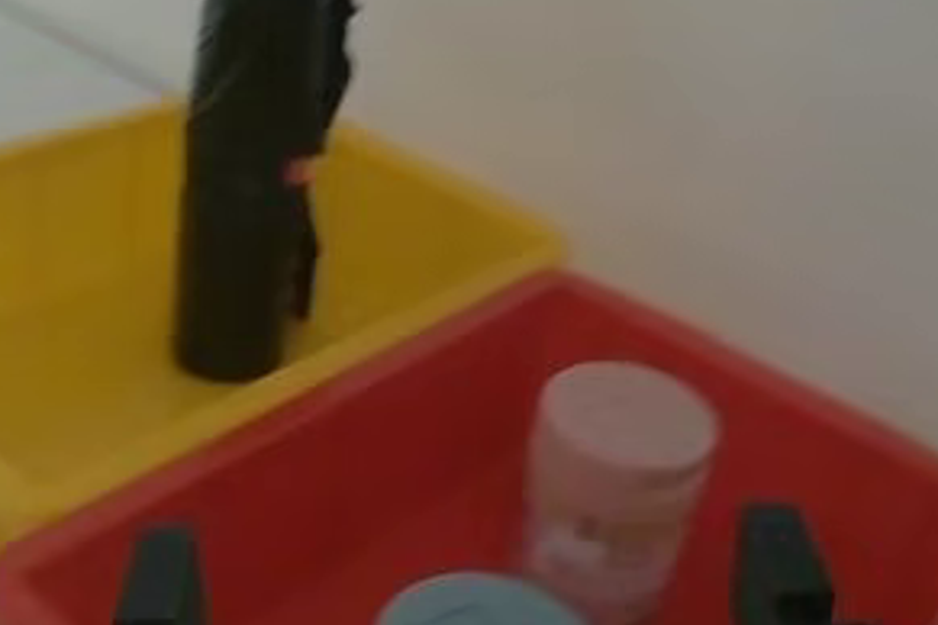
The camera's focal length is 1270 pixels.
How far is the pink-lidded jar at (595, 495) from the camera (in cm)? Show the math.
True size ≈ 4.6 cm
Opposite edges: (530, 472), (688, 528)
Size in the image = √((688 - 530)² + (528 - 472)²) = 168 px
Depth = focal length · true size / size in the image = 1270 · 4.6 / 168 = 34.8 cm
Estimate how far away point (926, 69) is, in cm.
44.0
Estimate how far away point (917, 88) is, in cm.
44.4
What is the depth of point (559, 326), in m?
0.443
